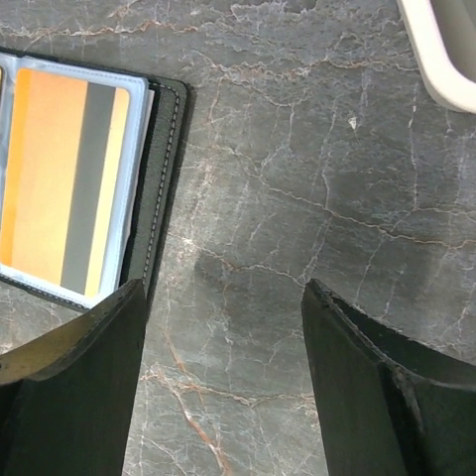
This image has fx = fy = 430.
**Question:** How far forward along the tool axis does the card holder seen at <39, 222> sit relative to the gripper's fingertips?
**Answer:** Roughly 3.9 cm.

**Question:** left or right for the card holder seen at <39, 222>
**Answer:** Left.

